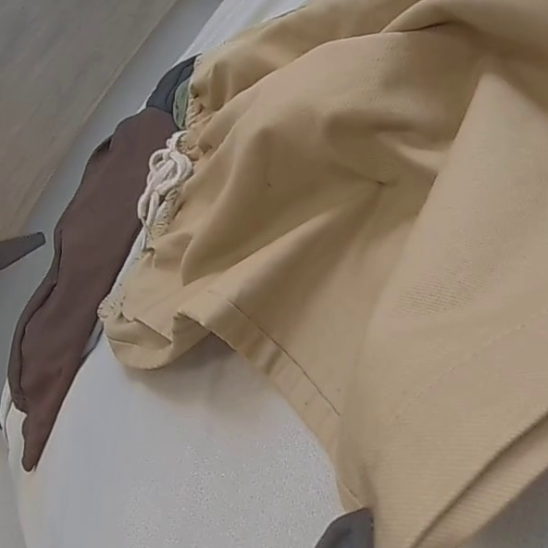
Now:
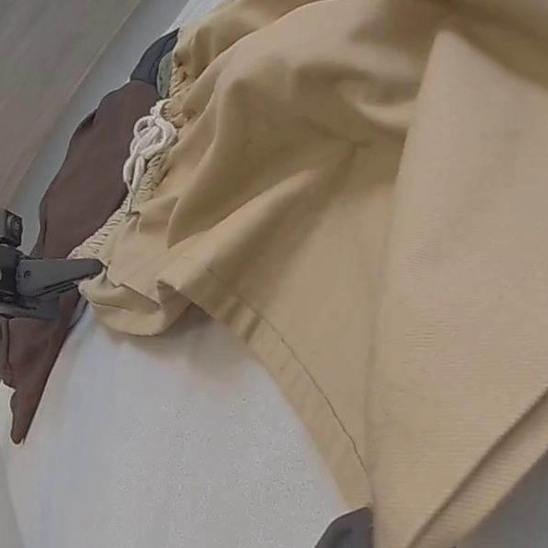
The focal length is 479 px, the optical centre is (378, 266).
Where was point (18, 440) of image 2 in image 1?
[29, 466]
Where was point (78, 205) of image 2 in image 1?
[93, 232]
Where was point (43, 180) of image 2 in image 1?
[59, 203]
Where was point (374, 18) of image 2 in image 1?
[398, 58]
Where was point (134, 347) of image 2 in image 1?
[150, 381]
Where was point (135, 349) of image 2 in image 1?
[151, 383]
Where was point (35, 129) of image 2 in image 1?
[51, 150]
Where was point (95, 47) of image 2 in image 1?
[112, 70]
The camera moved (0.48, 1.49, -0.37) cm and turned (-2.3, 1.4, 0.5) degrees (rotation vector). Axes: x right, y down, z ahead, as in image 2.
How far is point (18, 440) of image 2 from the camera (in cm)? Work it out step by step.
Match in image 1: (29, 466)
Lens distortion: too large to triangulate
Depth ~ 41.5 cm
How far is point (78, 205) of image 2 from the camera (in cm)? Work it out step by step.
Match in image 1: (93, 232)
Lens distortion: too large to triangulate
Depth ~ 47.0 cm
